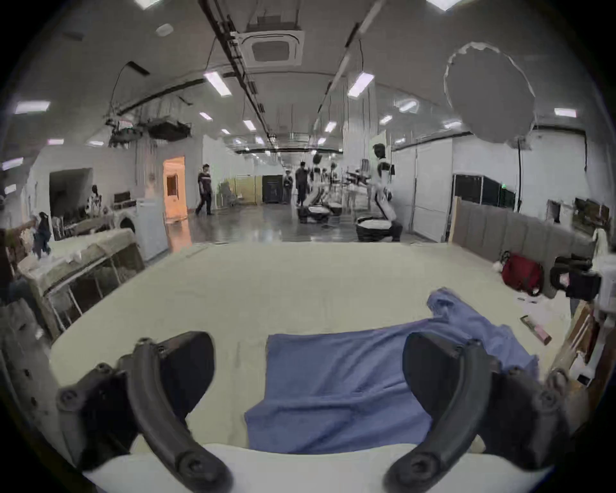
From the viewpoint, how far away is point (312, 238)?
9.744 feet

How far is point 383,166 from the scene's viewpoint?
228.0cm

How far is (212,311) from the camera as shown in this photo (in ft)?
1.535

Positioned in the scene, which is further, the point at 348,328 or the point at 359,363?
the point at 348,328

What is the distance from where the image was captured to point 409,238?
114.92 inches

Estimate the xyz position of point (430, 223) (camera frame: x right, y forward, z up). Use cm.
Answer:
(212.7, 272.2, 41.4)

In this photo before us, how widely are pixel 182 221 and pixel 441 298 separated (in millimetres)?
6176

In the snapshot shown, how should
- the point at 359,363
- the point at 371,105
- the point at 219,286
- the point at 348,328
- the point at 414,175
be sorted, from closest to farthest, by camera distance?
the point at 359,363, the point at 348,328, the point at 219,286, the point at 414,175, the point at 371,105

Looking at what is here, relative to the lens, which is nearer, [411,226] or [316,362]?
[316,362]

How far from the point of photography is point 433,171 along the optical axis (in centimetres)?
246.8

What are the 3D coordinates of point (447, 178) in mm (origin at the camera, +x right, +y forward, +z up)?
(2148, 2166, 1064)

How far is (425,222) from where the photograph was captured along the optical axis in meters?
2.836

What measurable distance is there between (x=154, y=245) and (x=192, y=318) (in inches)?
94.44

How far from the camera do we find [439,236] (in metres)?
2.481

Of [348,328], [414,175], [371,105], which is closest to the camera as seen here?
[348,328]

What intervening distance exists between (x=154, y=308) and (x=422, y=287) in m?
0.958

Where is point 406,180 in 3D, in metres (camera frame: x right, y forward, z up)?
(2.058, 3.309, 1.398)

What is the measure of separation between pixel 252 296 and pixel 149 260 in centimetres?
234.9

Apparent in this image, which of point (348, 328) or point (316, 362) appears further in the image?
point (348, 328)

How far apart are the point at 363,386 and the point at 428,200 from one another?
3366mm

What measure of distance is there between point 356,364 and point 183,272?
0.767m

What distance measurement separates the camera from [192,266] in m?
0.756

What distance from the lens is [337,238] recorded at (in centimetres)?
295.0
